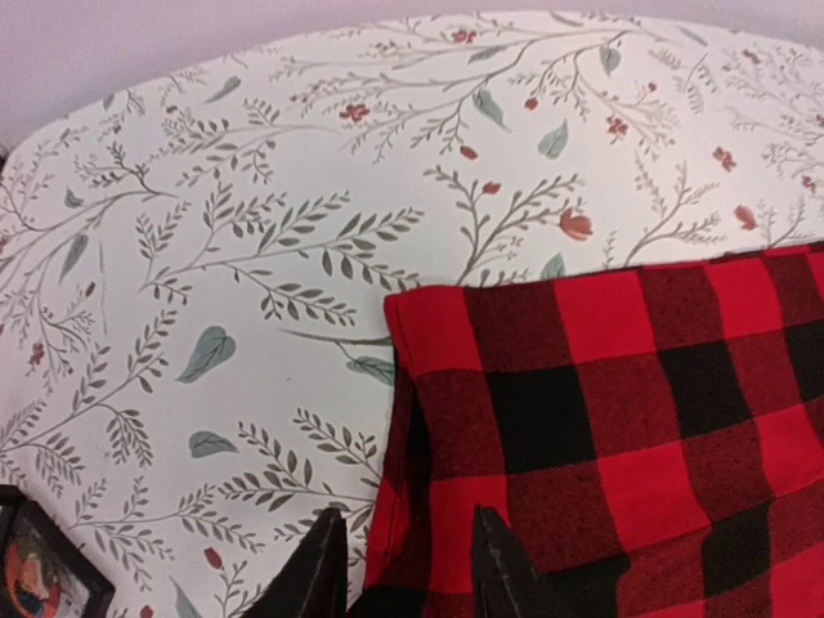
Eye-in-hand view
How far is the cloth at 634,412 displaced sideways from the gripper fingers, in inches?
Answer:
right: 3.5 inches
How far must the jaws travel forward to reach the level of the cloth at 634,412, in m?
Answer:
0.058 metres
